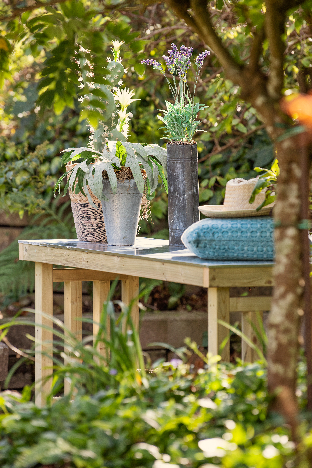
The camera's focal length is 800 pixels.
Find the true width of the tall zinc cylinder vase near x=182, y=190. Use a full sentence.
A gripper closing on the tall zinc cylinder vase near x=182, y=190 needs an opening of about 0.12 metres.
how big is the woven straw basket planter lengthwise
Use a full sentence.
The actual length of the woven straw basket planter is close to 0.37 metres.
How long would a straight line from the woven straw basket planter near x=86, y=215 to the tree trunk near x=286, y=283 be? Reply in plain English.
Straight-line distance, the woven straw basket planter near x=86, y=215 to the tree trunk near x=286, y=283: 1.50 metres.
Does the tree trunk or the woven straw basket planter sit farther from the camera? Use a full sentence.
Ranking the tree trunk and the woven straw basket planter by depth, the farther comes out as the woven straw basket planter.
Tell me the distance from the camera to the tall zinc cylinder vase near x=182, y=190. Use a full sentence.
Measured from the camera, the tall zinc cylinder vase near x=182, y=190 is 3.28 metres away.
